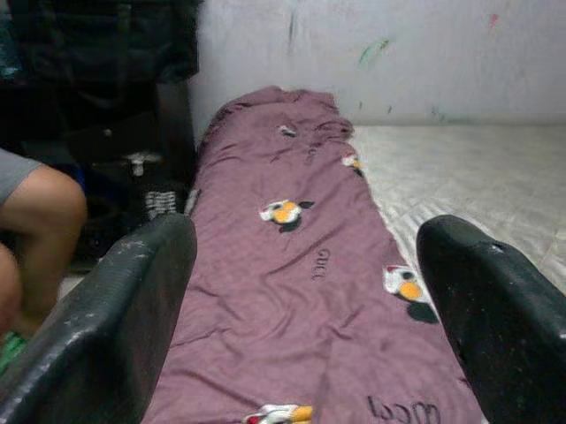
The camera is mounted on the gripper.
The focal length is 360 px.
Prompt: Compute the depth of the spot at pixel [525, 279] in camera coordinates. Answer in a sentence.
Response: I'd say 2.5 inches.

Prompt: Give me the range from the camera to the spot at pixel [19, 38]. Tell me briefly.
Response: Looks like 35.8 inches.

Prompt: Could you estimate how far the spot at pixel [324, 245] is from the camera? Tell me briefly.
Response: 28.0 inches.

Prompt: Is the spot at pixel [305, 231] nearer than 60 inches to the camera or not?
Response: Yes

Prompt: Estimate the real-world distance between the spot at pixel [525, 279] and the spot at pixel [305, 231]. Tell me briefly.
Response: 27.1 inches

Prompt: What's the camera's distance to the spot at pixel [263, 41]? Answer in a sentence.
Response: I'd estimate 50.3 inches.

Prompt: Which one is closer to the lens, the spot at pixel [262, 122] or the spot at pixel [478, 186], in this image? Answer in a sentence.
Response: The spot at pixel [478, 186] sits closer.

